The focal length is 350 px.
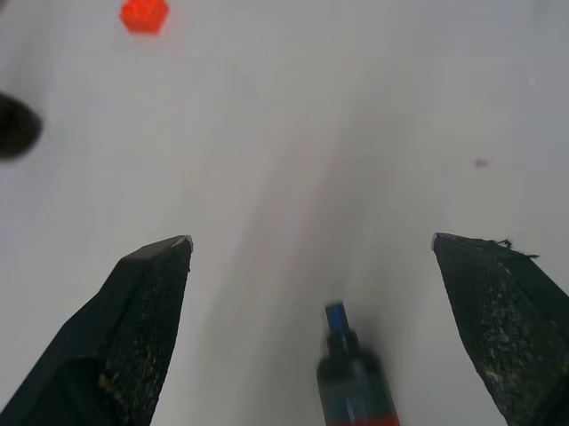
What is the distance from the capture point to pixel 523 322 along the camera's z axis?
65 millimetres

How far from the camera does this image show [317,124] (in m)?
0.24

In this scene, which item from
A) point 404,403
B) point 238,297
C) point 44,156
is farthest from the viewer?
point 44,156

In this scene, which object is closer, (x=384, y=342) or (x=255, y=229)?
(x=384, y=342)

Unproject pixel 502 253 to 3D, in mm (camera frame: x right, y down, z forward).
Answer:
(47, 8, 76)

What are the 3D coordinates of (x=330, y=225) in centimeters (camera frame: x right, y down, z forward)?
(2.8, 0.7, 21.8)

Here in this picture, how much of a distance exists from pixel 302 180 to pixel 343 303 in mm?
83

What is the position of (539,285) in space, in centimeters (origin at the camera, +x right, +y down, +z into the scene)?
(4.9, 1.4, 6.6)

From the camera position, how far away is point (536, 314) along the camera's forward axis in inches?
2.43

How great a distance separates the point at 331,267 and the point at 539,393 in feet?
0.48

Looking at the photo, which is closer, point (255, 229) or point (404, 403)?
point (404, 403)

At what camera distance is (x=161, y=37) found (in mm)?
312

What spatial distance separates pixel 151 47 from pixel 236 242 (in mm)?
207

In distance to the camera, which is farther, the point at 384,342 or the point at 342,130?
the point at 342,130

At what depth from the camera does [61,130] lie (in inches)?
12.00

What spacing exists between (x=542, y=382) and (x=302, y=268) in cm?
15.5

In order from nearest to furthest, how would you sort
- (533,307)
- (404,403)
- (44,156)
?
(533,307) → (404,403) → (44,156)

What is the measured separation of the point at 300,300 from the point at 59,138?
255 mm

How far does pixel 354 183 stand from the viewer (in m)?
0.22

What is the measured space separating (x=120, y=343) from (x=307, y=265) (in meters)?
0.16

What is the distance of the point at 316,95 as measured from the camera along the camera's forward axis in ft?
0.83

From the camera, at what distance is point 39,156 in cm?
30.1

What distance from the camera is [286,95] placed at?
0.850 feet
